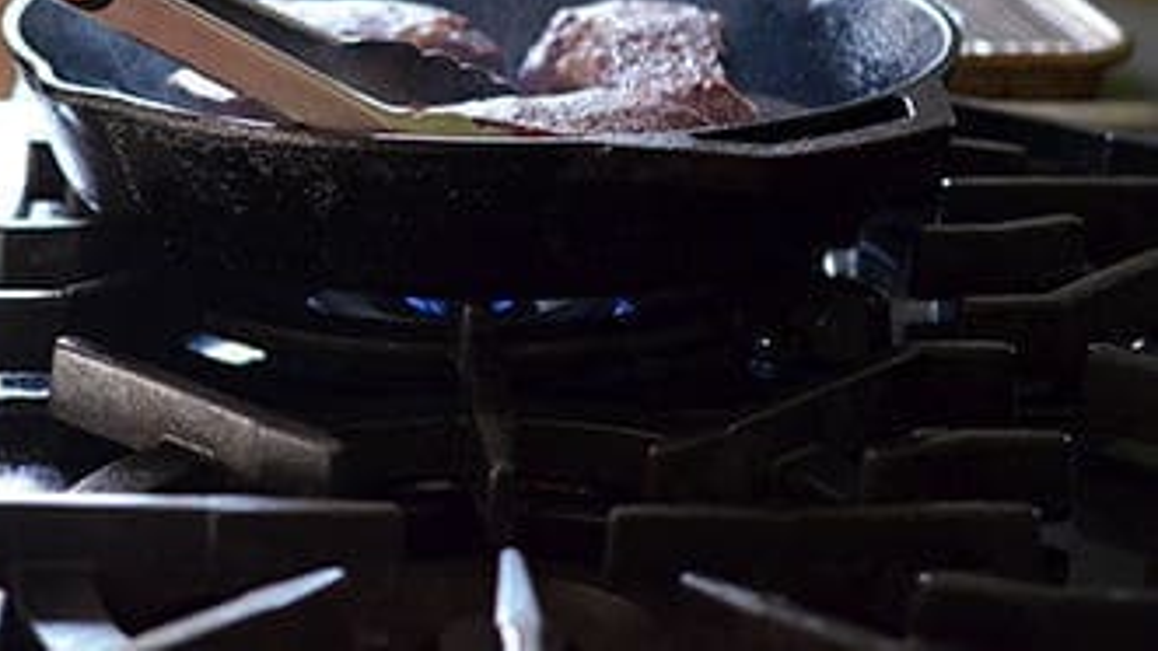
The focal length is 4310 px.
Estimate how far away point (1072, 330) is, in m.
1.28
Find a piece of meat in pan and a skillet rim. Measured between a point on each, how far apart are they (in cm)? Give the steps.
Piece of meat in pan: at (358, 26), depth ~ 145.2 cm
Skillet rim: at (540, 141), depth ~ 122.8 cm
Gap in the image plane ~ 5.9 cm
Depth gap = 145.2 - 122.8 = 22.4 cm
Straight-line distance = sqrt(gap in the image plane**2 + depth gap**2) = sqrt(5.9**2 + 22.4**2) = 23.2 cm
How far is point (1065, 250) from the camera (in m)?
1.34
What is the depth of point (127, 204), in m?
1.31
